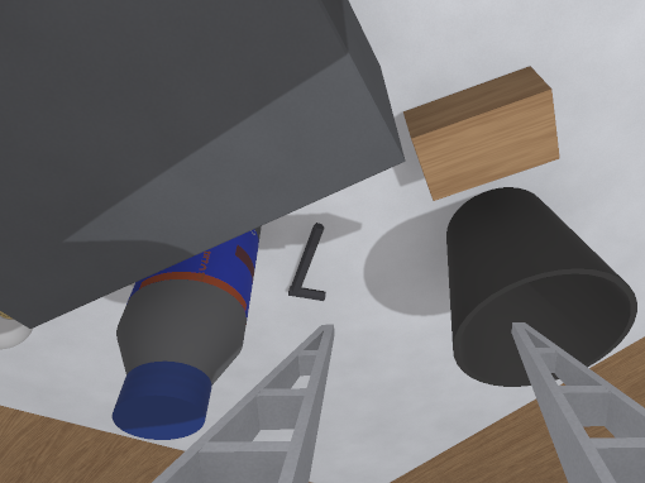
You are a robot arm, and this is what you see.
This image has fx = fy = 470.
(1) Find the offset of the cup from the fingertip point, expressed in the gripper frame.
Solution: 4.2 centimeters right, 0.7 centimeters up and 4.7 centimeters forward in the gripper frame.
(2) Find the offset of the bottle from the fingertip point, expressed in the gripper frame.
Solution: 8.7 centimeters left, 0.8 centimeters down and 0.7 centimeters forward in the gripper frame.
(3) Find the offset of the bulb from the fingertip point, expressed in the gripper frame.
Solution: 21.6 centimeters left, 4.8 centimeters down and 7.6 centimeters forward in the gripper frame.
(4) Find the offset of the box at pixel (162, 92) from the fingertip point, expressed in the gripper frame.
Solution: 7.0 centimeters left, 8.0 centimeters up and 1.5 centimeters back in the gripper frame.
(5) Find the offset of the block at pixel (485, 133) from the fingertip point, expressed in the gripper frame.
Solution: 3.0 centimeters right, 5.8 centimeters up and 6.2 centimeters forward in the gripper frame.
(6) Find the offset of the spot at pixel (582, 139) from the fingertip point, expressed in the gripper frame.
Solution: 8.8 centimeters right, 4.9 centimeters up and 10.1 centimeters forward in the gripper frame.
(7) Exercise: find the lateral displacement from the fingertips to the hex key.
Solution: Close to 6.0 centimeters left.
